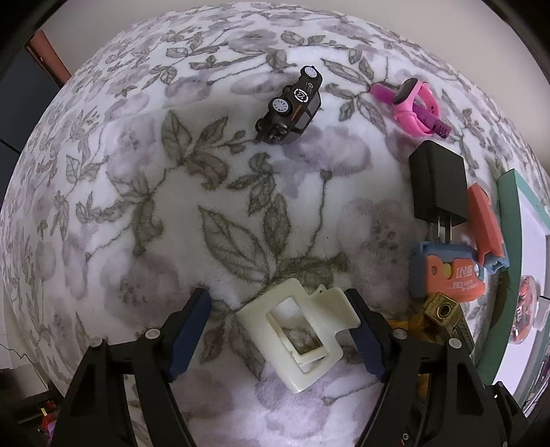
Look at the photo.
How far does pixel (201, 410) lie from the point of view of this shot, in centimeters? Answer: 10.4 centimeters from the camera.
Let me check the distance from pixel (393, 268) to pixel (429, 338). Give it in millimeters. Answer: It comes to 53 millimeters.
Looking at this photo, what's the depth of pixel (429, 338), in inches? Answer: I'd estimate 3.4 inches.
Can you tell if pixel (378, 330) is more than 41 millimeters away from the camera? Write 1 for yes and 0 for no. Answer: 1
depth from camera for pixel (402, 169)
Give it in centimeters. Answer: 13.3 centimeters or so.
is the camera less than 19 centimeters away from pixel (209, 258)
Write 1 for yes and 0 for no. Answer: 1
